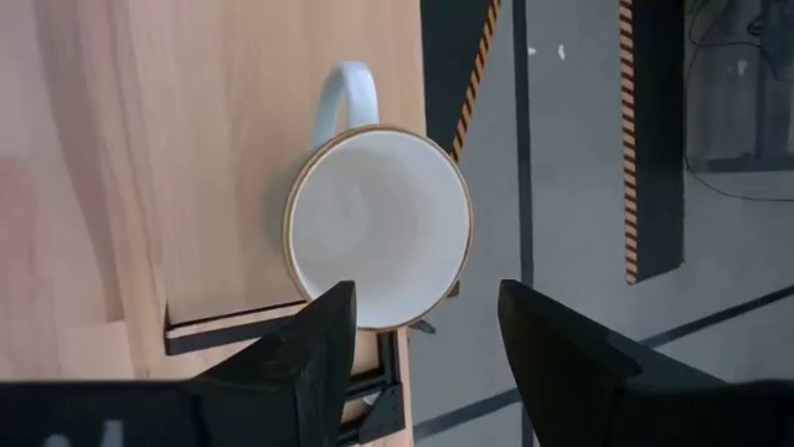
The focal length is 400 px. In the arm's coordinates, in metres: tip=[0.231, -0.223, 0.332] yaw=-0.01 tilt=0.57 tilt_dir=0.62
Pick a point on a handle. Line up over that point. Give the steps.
Handle: pixel (362, 103)
Going straight down, the gripper lands at: (281, 242)
Error right in the image ≈ 0.012 m
Error up in the image ≈ 0.070 m
Image right, in the arm's axes = (cos(yaw), sin(yaw)) = (cos(-0.01), sin(-0.01)) = (1.000, -0.010)
Image up, in the arm's axes = (-sin(yaw), cos(yaw)) = (0.010, 1.000)
Move = error right × image right + error up × image up = 0.012 × (1.000, -0.010) + 0.070 × (0.010, 1.000) = (0.013, 0.070) m
New position = tip + move = (0.231, -0.223) + (0.013, 0.070) = (0.244, -0.153) m
Length of the move = √(0.013² + 0.070²) = 0.071 m
Already lined up (within 0.02 m)? 0.071 ≥ 0.02, so no
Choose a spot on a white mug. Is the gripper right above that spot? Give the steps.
White mug: pixel (410, 225)
Going straight down, the gripper lands at: (281, 242)
Error right in the image ≈ 0.045 m
Error up in the image ≈ 0.014 m
Image right, in the arm's axes = (cos(yaw), sin(yaw)) = (cos(-0.01), sin(-0.01)) = (1.000, -0.010)
Image up, in the arm's axes = (-sin(yaw), cos(yaw)) = (0.010, 1.000)
Move = error right × image right + error up × image up = 0.045 × (1.000, -0.010) + 0.014 × (0.010, 1.000) = (0.045, 0.014) m
New position = tip + move = (0.231, -0.223) + (0.045, 0.014) = (0.276, -0.209) m
Length of the move = √(0.045² + 0.014²) = 0.047 m
Lined up (within 0.02 m)? 0.047 ≥ 0.02, so no
